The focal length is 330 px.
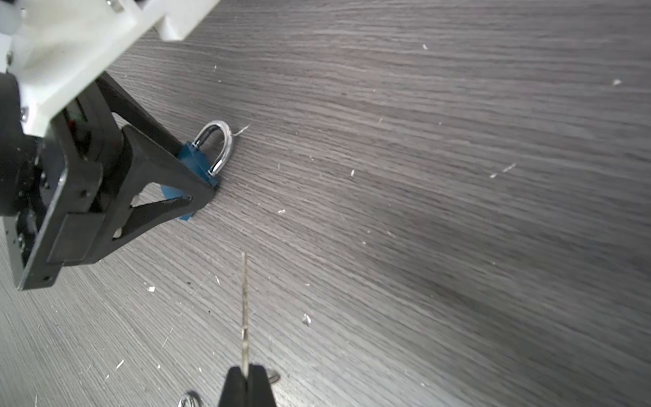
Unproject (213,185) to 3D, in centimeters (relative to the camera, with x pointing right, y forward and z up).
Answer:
(-7.1, 19.8, 1.0)

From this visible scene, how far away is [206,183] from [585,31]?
6.97 inches

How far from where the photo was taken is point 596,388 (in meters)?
0.128

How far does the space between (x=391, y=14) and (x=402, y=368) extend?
0.512 ft

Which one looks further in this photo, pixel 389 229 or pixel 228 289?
pixel 228 289

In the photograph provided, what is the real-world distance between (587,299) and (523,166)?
4.6 cm

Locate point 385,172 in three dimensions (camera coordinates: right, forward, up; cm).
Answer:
(2.6, 16.6, 1.4)

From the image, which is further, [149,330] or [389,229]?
[149,330]

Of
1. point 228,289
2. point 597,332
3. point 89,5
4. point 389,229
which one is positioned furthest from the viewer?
point 228,289

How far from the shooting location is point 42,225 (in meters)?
0.100

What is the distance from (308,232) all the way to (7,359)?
363 mm

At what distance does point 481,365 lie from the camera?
14.0 cm

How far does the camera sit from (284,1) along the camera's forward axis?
210 millimetres

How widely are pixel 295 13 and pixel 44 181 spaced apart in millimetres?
167

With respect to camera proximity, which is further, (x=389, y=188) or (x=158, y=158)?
(x=389, y=188)

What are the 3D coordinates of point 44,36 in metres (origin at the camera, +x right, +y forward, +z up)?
(-0.100, 0.098, 0.057)

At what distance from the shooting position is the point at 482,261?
145 mm

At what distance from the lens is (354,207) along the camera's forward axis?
0.553 feet

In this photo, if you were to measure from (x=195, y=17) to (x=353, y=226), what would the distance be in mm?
111

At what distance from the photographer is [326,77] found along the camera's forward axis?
0.187m

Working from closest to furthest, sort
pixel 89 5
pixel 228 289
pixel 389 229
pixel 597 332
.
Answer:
pixel 89 5
pixel 597 332
pixel 389 229
pixel 228 289

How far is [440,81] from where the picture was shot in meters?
0.164

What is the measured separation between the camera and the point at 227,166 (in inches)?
8.06
